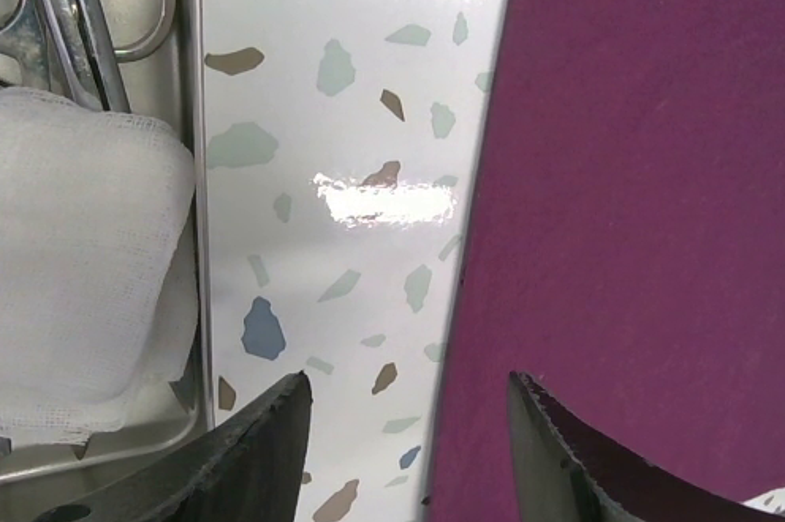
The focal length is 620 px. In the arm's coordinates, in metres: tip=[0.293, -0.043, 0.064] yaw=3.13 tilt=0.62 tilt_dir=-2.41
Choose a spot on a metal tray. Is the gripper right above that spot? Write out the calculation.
Metal tray: pixel (41, 478)
Spot straight below the gripper: (333, 290)
Offset right in the image ≈ -0.088 m
Offset up in the image ≈ -0.037 m
Image right, in the arm's axes = (cos(yaw), sin(yaw)) = (cos(3.13), sin(3.13)) = (-1.000, 0.012)
Image up, in the arm's axes = (-sin(yaw), cos(yaw)) = (-0.012, -1.000)
Move = offset right * image right + offset up * image up = -0.088 * (-1.000, 0.012) + (-0.037) * (-0.012, -1.000) = (0.088, 0.036) m
New position = tip + move = (0.293, -0.043) + (0.088, 0.036) = (0.381, -0.007) m
Length of the move = sqrt(0.088^2 + 0.036^2) = 0.095 m
Lined up (within 0.02 m)? 0.095 >= 0.02, so no
